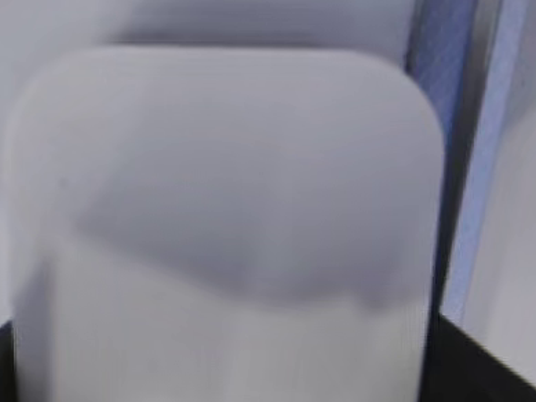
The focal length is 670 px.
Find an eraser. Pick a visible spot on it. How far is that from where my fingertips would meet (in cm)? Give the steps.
Where the fingertips would meet: pixel (219, 355), depth ≈ 12.1 cm
Eraser: pixel (223, 296), depth ≈ 9.6 cm
Ahead = object depth - fingertip depth = 9.6 - 12.1 = -2.5 cm
Right of the fingertips ≈ 0.1 cm
Down from the fingertips ≈ -1.4 cm
Total distance = √(ahead² + right² + down²) = √((-2.5)² + 0.1² + (-1.4)²) = 2.9 cm
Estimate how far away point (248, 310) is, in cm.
9.6
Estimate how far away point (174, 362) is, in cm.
9.8
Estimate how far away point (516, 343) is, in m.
0.152
